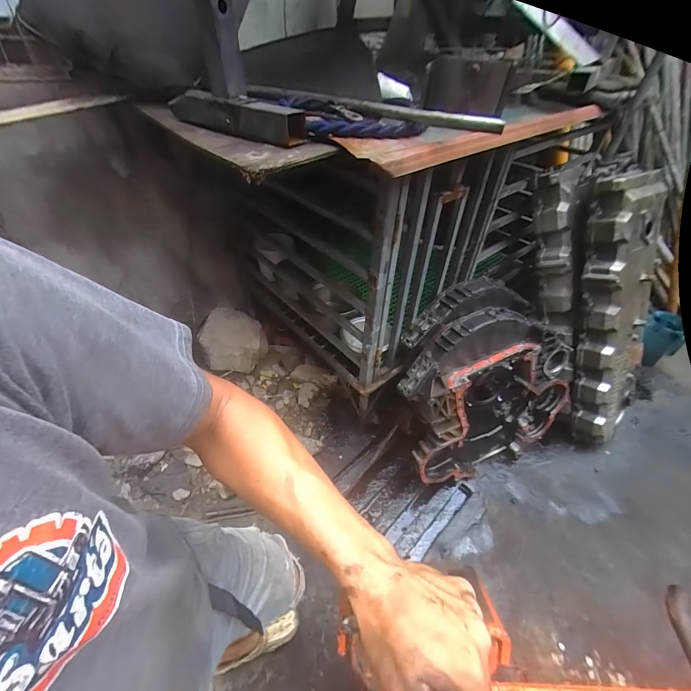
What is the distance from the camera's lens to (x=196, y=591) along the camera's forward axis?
0.398m

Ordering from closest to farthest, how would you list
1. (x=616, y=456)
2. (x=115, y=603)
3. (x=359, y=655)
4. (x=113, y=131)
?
(x=115, y=603) → (x=359, y=655) → (x=113, y=131) → (x=616, y=456)

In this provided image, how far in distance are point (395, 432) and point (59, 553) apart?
1.290 metres

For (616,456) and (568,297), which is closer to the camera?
(568,297)

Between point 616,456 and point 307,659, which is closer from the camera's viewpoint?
point 307,659

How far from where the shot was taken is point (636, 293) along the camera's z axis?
1.170 metres

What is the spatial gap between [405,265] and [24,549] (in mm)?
941

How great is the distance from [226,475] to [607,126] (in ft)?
6.420

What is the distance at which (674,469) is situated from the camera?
1.343 metres

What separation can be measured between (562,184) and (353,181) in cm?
80.6

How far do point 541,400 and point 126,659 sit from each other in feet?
4.699

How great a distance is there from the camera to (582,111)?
0.967 meters

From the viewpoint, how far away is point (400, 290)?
1043 mm

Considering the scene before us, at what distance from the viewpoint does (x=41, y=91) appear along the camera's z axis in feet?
2.954

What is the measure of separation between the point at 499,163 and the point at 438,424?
83.0cm

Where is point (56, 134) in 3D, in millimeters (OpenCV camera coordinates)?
(-903, -660, 1016)

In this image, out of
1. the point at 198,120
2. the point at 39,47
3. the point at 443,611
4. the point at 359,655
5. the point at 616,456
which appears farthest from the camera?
the point at 616,456

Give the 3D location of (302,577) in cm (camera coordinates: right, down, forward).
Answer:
(-8.8, 46.8, 65.6)

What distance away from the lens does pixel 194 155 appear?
1.203m

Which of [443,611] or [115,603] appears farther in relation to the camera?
[443,611]

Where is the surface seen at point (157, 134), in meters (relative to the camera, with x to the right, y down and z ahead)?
(-0.669, -0.754, 1.158)

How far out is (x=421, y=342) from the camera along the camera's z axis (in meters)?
1.147

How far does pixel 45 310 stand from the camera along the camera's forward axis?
172 millimetres
